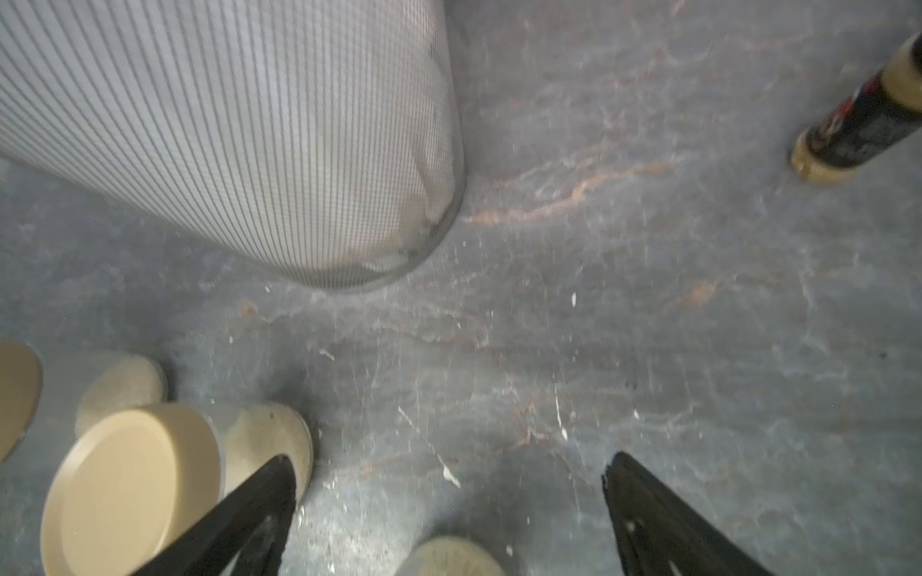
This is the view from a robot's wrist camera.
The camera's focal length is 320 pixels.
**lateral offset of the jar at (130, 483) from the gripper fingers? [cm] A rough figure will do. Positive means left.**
+16

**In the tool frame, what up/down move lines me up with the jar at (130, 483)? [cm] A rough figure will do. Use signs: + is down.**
+6

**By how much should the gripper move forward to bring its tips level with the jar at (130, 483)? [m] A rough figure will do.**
0.04

